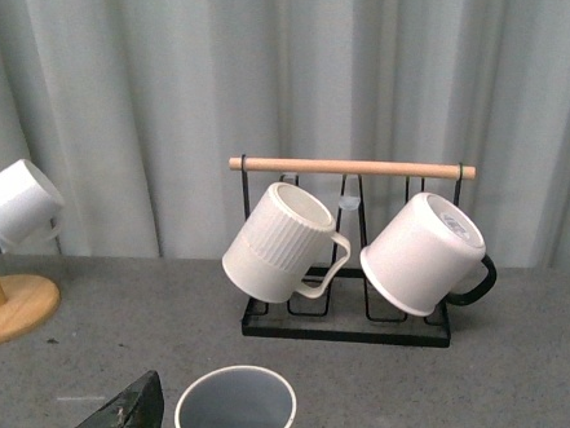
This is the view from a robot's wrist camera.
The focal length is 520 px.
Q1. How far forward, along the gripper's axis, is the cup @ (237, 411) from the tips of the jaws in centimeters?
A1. 21.3

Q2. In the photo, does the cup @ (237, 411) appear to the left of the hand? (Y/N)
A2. Y

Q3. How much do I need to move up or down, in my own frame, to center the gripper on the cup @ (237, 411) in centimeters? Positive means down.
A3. 22.5

